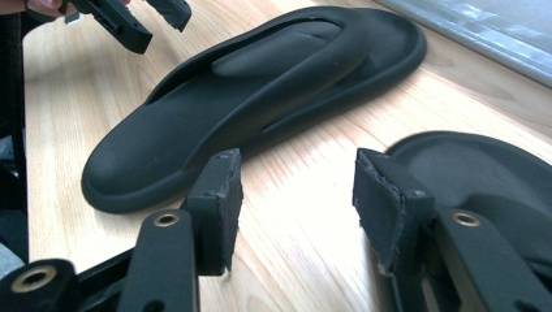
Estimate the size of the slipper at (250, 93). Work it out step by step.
Physical size ≈ 28.4 cm
Edges: (82, 179), (400, 18)
Apparent size = √((400 - 82)² + (179 - 18)²) = 356 px
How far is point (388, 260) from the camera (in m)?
0.078
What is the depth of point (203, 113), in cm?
21.3
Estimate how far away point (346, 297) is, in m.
0.152
